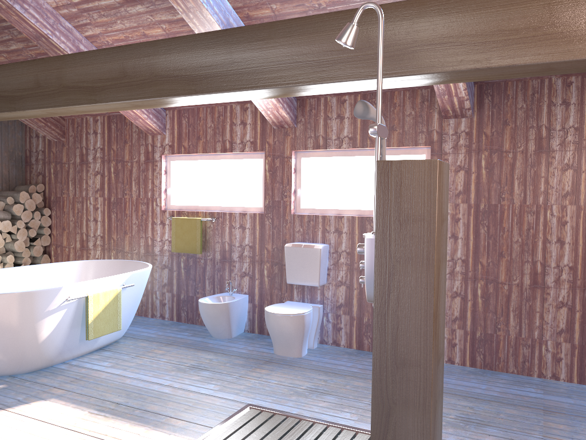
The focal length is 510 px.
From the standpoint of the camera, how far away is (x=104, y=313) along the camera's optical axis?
4023 millimetres

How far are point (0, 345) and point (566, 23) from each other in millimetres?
3901

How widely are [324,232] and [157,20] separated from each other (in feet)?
7.27

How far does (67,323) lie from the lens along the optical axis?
381 centimetres

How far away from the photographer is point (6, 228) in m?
5.65

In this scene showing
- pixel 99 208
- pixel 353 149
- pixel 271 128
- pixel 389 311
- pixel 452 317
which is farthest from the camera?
pixel 99 208

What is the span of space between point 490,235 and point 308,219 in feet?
5.11

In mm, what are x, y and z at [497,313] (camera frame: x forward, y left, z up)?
(3902, -1569, -715)

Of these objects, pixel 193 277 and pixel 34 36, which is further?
pixel 193 277

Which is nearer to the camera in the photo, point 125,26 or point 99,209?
point 125,26

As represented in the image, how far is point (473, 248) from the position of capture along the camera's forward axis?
13.0 feet

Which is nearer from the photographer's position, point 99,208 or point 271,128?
point 271,128

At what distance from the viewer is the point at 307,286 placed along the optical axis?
182 inches

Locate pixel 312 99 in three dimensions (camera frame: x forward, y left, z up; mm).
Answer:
(4550, -172, 1080)

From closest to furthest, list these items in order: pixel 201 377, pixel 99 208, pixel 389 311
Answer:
pixel 389 311 → pixel 201 377 → pixel 99 208

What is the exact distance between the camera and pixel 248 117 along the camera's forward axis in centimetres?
486

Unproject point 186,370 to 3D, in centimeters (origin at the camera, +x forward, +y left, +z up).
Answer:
(383, 81, -114)

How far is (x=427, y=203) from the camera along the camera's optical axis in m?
2.05

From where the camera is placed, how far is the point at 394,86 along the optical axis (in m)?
2.98

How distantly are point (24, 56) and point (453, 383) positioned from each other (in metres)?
4.79

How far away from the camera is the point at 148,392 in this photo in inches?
134

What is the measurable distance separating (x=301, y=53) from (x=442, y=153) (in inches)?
63.5

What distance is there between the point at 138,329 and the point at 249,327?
1.09m
